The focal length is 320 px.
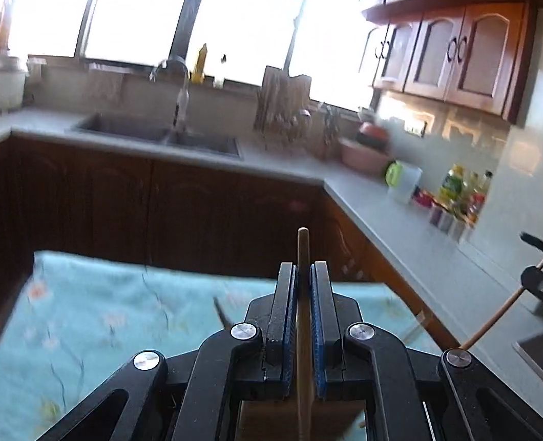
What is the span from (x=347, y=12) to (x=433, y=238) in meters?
1.513

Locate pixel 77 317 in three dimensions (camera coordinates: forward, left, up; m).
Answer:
(0.426, 0.317, -0.163)

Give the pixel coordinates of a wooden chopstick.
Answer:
(303, 249)

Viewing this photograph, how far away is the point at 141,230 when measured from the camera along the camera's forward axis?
1284 mm

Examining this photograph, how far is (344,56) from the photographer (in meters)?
1.770

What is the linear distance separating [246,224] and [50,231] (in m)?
0.927

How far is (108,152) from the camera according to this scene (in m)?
1.111

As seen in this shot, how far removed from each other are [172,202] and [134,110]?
0.667m

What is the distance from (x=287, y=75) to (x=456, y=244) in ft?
3.673

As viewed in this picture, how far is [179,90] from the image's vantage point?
153.2 centimetres

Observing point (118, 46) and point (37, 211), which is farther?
point (118, 46)

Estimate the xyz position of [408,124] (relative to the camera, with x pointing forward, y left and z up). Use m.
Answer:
(1.605, -0.769, 0.533)

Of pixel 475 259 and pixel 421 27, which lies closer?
pixel 475 259

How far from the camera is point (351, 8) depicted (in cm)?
156.2

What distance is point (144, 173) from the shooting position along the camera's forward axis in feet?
3.869

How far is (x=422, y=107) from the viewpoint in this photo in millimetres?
1491

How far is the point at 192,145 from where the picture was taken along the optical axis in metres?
1.359

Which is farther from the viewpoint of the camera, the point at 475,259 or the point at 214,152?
the point at 214,152
